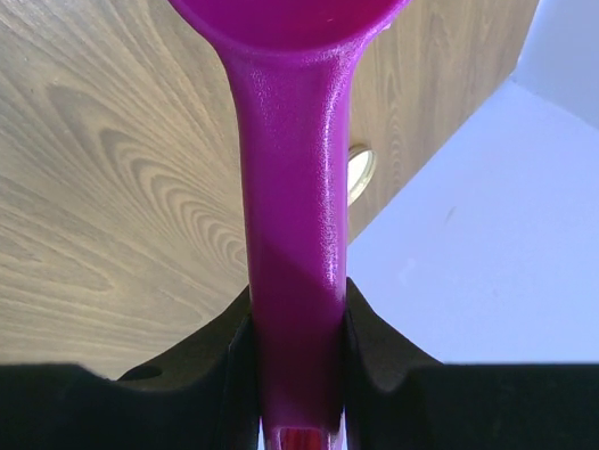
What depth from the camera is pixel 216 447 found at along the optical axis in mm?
72

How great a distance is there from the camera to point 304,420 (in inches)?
4.30

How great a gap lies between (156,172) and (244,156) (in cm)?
19.4

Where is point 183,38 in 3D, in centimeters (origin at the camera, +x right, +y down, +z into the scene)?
(-5.7, -9.3, 22.5)

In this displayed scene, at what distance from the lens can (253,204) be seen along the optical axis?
9.5cm

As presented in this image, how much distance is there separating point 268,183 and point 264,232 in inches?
0.43

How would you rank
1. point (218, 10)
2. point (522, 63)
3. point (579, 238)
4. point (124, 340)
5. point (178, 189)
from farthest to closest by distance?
point (522, 63) → point (579, 238) → point (124, 340) → point (178, 189) → point (218, 10)

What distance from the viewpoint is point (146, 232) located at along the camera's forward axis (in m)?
0.30

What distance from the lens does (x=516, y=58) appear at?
0.68 meters

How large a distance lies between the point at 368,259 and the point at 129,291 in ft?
1.35

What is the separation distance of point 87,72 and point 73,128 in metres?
0.03

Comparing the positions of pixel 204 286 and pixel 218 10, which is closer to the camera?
pixel 218 10

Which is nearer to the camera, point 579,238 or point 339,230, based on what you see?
point 339,230

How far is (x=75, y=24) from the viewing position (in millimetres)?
183

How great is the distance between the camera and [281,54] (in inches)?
3.18

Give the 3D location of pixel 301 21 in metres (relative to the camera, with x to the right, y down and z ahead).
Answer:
(0.000, -0.038, 0.082)

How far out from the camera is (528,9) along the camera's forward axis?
572 mm

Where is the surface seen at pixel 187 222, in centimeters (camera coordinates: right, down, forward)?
(-8.1, -0.2, 32.6)

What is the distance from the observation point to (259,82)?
0.09 meters

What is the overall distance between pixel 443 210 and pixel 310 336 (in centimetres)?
62.4

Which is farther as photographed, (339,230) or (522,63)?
(522,63)

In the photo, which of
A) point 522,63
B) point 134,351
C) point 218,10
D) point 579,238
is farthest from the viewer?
point 522,63

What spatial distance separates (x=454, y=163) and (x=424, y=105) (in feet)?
0.74
